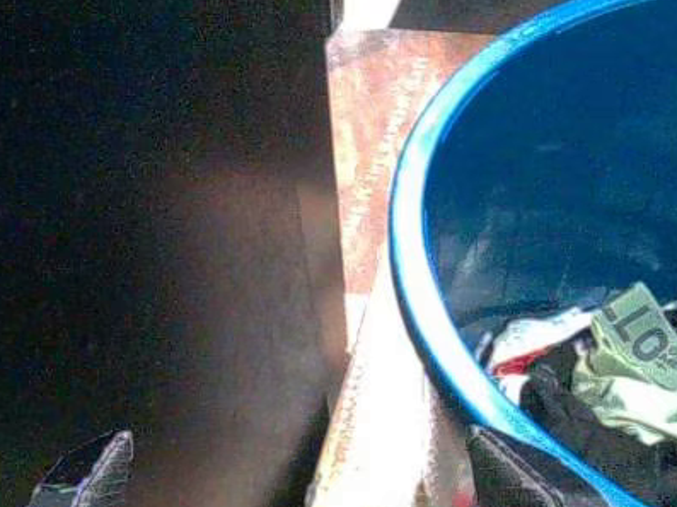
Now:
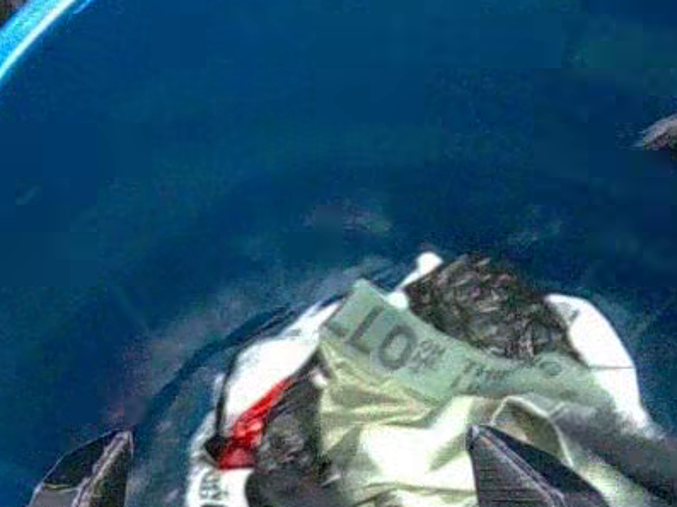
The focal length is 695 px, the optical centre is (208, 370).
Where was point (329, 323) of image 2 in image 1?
[607, 308]
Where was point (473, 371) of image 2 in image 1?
out of view
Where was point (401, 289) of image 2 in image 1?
[661, 307]
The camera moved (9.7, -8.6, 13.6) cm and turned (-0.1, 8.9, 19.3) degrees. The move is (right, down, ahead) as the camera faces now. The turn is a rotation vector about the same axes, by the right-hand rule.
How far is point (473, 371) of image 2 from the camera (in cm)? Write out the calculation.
Match in image 1: out of view, so can't triangulate
Estimated depth ≈ 31.3 cm
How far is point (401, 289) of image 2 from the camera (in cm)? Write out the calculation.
Match in image 1: (661, 307)
Lens distortion: too large to triangulate
Estimated depth ≈ 35.6 cm
